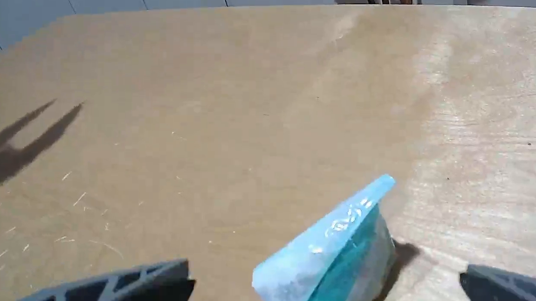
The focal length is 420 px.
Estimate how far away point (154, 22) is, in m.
0.722
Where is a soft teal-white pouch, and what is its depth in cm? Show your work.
Position in the image: (329, 273)
Endpoints: (315, 223), (372, 300)
Size in pixels = sqrt((372 - 315)**2 + (300 - 223)**2) = 96 px
Physical size ~ 4.7 cm
Distance = focal length * physical size / size in pixels = 420 * 4.7 / 96 = 20.6 cm
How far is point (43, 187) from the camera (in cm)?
37.4
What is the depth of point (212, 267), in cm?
25.8
